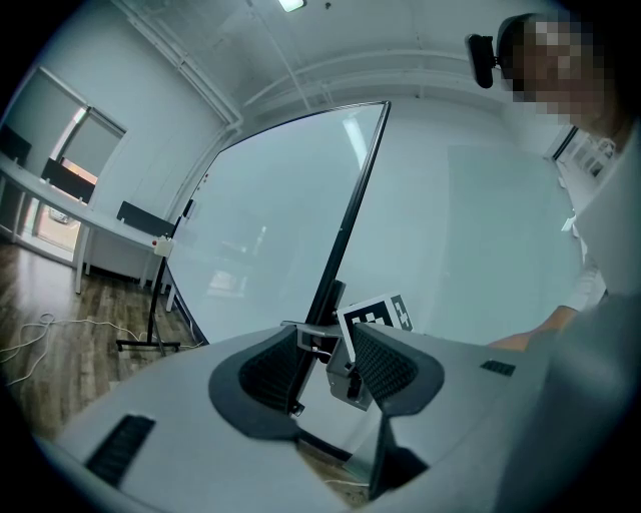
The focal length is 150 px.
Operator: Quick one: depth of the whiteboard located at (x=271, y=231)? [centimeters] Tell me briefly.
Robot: In camera coordinates, the whiteboard located at (x=271, y=231) has a depth of 34.3 centimeters.
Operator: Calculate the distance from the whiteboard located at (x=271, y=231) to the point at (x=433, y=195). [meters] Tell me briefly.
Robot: The distance separating the whiteboard located at (x=271, y=231) and the point at (x=433, y=195) is roughly 0.878 meters.
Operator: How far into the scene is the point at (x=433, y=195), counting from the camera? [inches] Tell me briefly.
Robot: The camera sees the point at (x=433, y=195) at a depth of 28.1 inches.
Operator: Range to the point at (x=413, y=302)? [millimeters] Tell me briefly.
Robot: The distance between the lens and the point at (x=413, y=302) is 629 millimeters.
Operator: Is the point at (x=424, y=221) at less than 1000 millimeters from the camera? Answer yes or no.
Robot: yes
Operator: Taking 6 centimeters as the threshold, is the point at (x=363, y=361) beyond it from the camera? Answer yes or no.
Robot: yes
